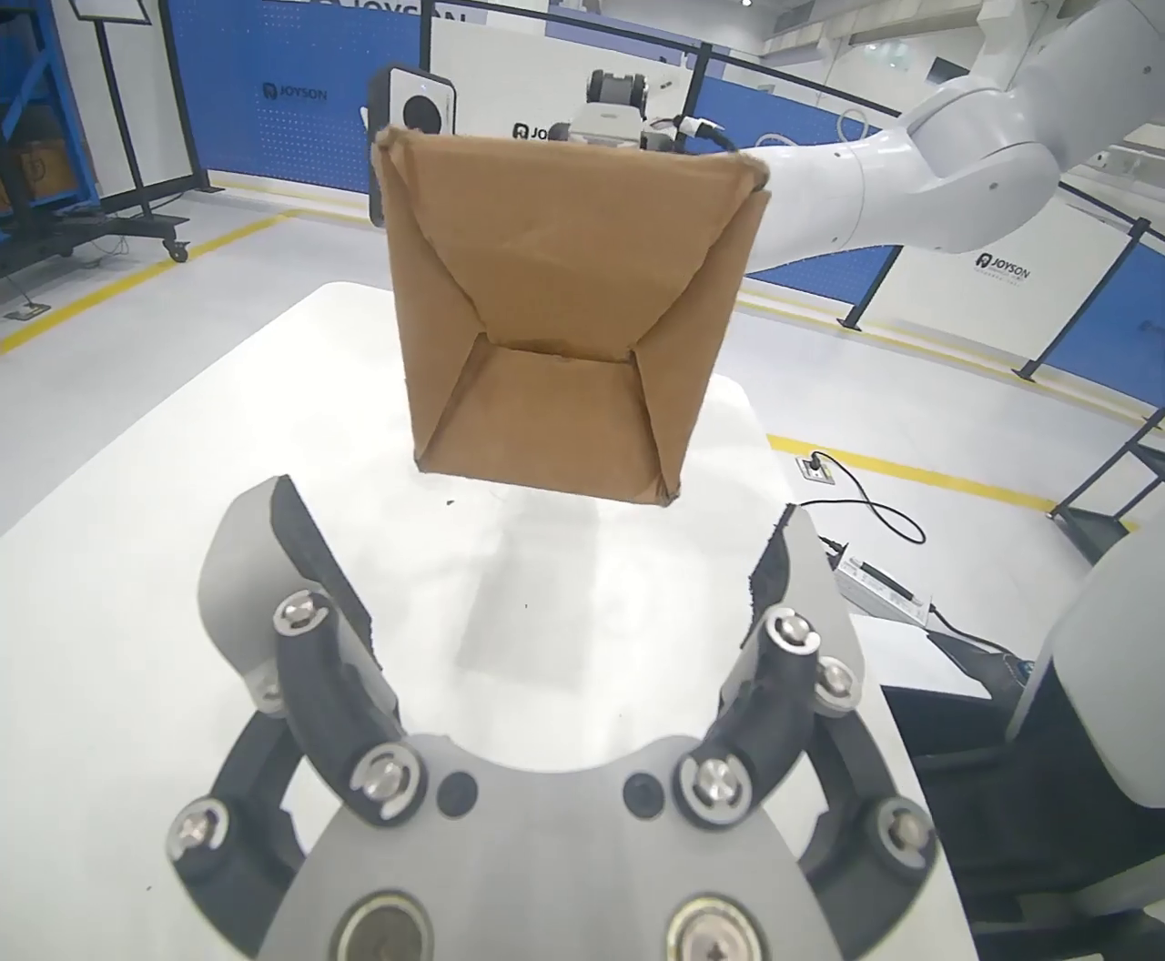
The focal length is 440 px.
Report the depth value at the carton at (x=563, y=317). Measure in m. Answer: 0.103
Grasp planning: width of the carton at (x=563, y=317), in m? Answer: 0.079
